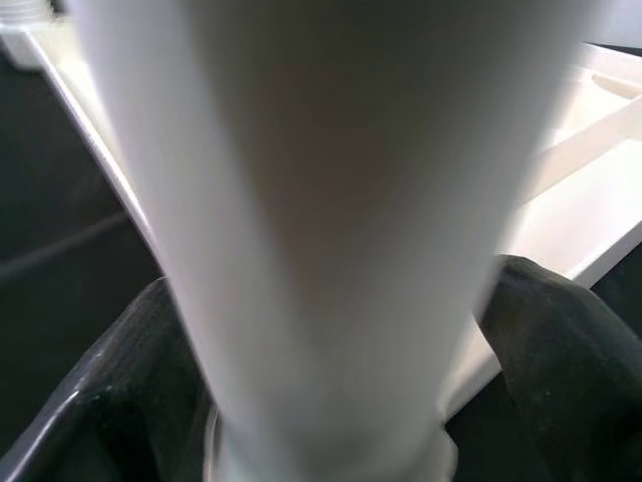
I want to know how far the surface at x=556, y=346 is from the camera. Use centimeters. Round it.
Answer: 7 cm
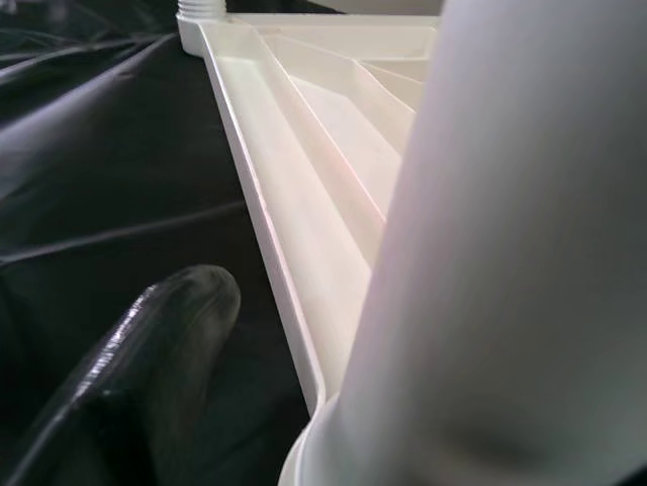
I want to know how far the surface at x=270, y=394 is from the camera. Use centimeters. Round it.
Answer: 13 cm
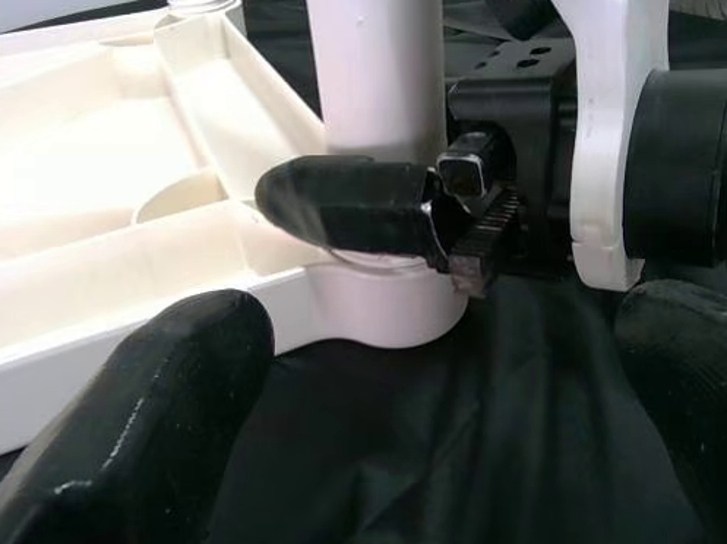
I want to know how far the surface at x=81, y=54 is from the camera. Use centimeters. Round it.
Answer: 38 cm
